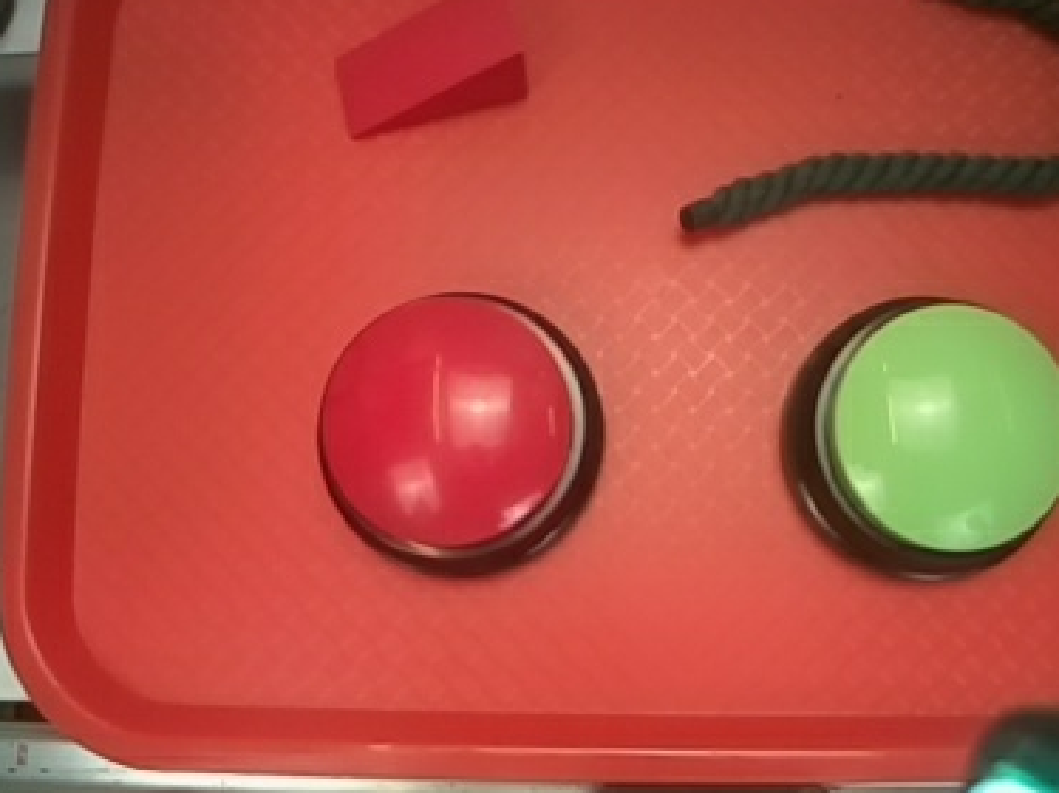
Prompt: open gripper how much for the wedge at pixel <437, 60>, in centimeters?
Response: 3.3 centimeters

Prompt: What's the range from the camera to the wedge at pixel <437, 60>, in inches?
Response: 11.5 inches

